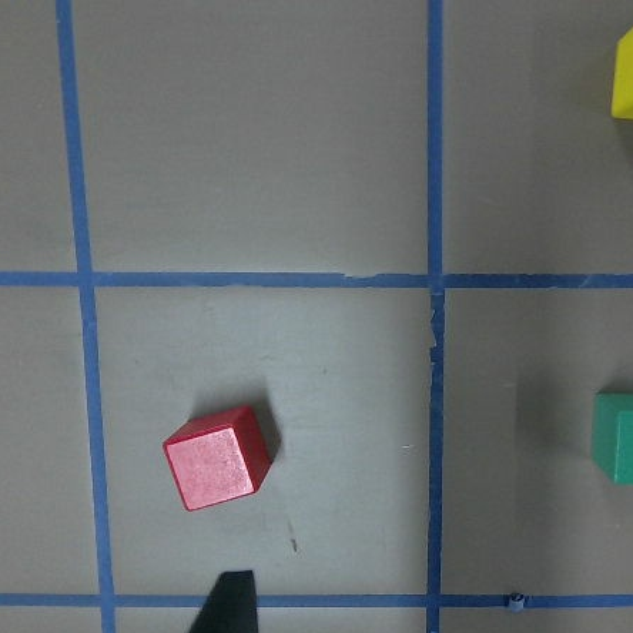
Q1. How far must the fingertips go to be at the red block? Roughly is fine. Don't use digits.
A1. twenty-nine centimetres

